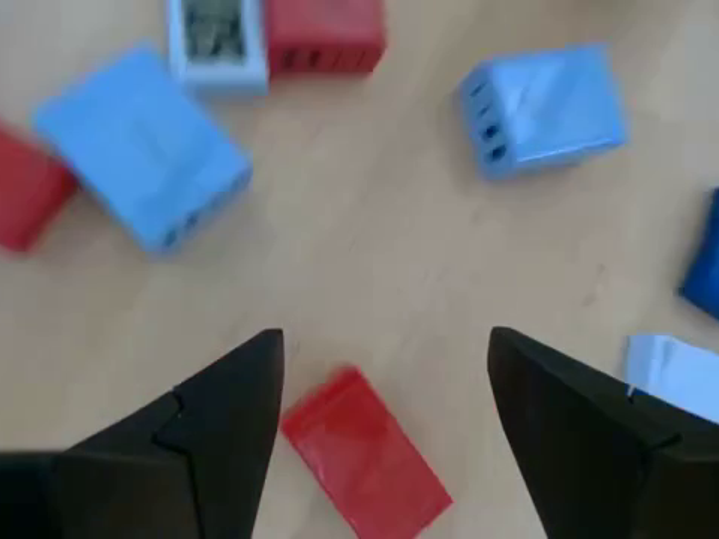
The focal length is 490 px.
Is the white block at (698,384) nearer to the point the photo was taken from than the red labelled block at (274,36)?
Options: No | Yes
No
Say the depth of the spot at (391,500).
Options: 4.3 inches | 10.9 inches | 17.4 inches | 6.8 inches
6.8 inches
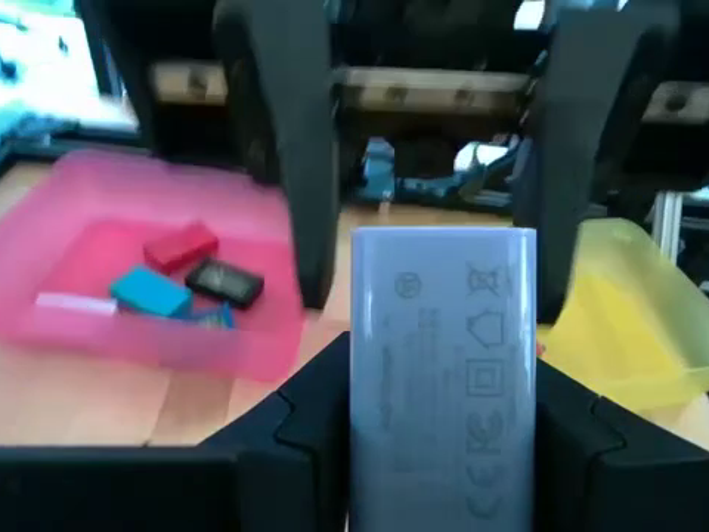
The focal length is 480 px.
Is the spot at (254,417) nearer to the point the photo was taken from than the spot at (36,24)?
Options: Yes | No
Yes
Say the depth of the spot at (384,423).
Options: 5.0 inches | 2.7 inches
2.7 inches
